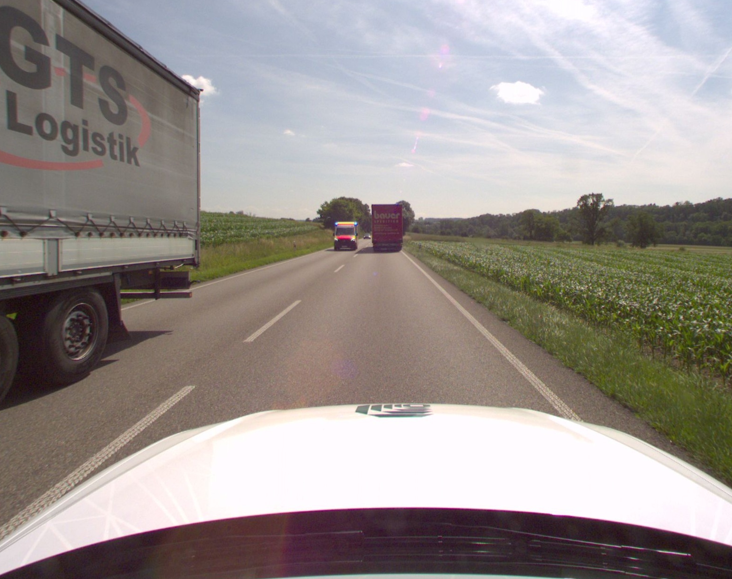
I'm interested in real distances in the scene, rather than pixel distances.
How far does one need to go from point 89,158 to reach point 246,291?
7.98m

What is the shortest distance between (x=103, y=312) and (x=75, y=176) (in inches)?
65.0

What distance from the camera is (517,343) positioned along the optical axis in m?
6.35

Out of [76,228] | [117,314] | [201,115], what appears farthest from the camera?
[201,115]

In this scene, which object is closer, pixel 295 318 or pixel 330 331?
pixel 330 331

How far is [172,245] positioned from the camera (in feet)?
22.8

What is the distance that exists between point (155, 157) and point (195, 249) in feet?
5.92

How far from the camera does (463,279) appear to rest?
521 inches

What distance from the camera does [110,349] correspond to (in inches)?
230

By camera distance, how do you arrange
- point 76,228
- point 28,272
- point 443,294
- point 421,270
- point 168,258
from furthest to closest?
point 421,270 > point 443,294 > point 168,258 > point 76,228 > point 28,272

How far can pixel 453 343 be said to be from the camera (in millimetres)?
6342

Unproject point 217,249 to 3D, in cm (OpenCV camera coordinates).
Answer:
(-282, -77, 886)

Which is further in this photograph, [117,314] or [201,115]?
[201,115]

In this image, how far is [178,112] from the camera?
705 cm

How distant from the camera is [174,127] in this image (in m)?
6.85

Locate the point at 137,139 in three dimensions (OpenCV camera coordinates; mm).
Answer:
(-2962, -1919, 5880)

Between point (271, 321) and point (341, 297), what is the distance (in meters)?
3.22

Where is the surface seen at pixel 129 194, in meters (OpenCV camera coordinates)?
(-2.94, -1.18, 5.76)

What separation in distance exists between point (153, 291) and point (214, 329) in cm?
136

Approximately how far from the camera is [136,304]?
6.39 m

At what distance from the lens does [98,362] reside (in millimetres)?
5903

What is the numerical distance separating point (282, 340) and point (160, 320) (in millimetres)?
1847

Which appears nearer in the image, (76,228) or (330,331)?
(76,228)
